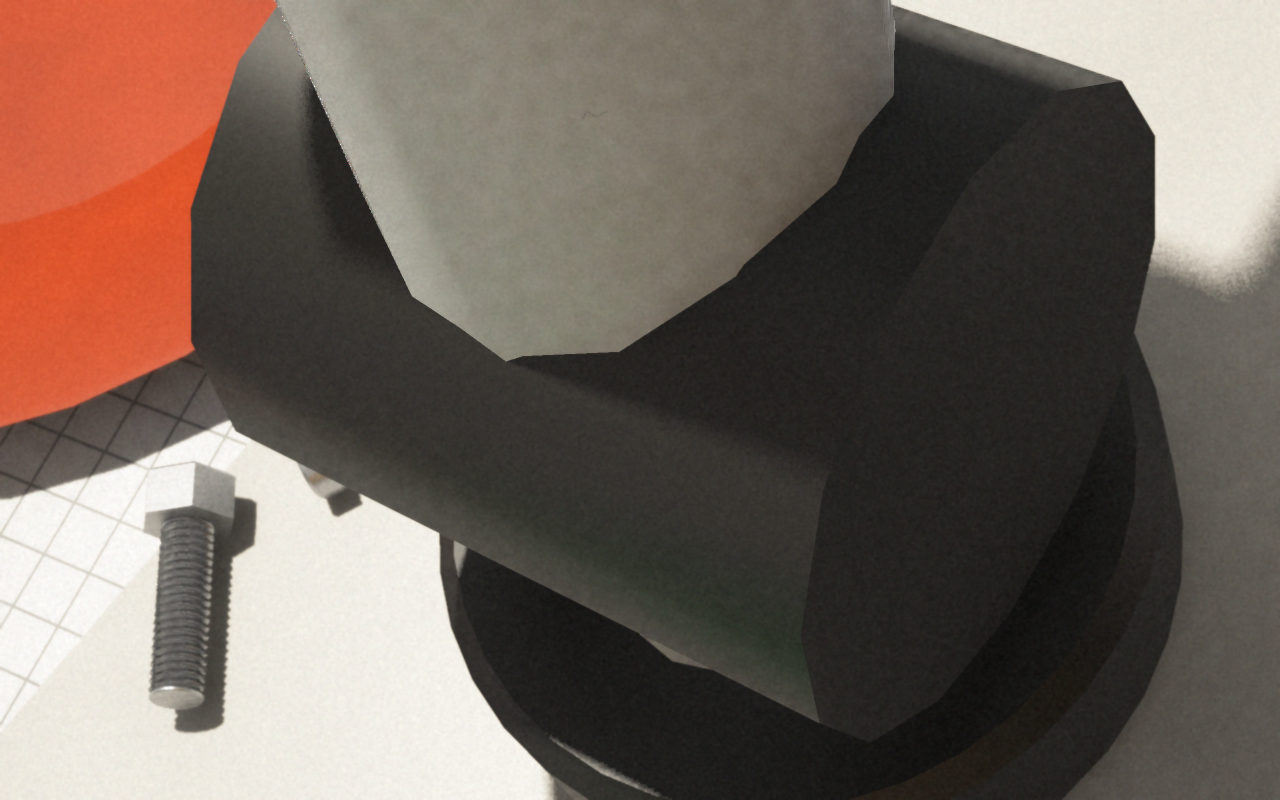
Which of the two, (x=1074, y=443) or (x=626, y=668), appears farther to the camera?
(x=626, y=668)

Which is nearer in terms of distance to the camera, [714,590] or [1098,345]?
[714,590]

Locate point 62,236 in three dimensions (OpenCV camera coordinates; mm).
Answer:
(-115, -32, 481)

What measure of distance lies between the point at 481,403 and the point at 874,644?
0.06 m

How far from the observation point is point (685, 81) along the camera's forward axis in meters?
0.25

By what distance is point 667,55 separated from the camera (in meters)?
0.25

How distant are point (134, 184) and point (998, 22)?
173 mm

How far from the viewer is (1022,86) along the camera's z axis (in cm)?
28.5

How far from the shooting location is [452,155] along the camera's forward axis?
0.850 ft

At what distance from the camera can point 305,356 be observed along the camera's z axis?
0.31m

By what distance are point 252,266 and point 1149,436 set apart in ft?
0.46

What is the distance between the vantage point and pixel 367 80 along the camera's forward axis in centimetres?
25.5

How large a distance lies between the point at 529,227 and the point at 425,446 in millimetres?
48

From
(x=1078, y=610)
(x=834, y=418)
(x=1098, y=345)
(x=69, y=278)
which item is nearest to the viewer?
(x=834, y=418)

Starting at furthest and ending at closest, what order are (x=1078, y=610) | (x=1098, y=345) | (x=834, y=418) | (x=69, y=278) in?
1. (x=69, y=278)
2. (x=1078, y=610)
3. (x=1098, y=345)
4. (x=834, y=418)

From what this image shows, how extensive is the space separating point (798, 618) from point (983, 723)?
8.2 cm

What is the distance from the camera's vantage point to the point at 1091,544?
1.177ft

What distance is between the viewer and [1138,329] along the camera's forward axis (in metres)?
0.41

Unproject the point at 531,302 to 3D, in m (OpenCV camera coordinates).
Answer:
(-0.012, -0.011, 0.279)

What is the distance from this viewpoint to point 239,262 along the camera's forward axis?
0.31 meters

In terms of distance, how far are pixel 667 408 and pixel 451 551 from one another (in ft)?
0.39

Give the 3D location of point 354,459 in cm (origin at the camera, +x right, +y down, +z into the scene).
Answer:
(-3.8, 0.8, 32.1)
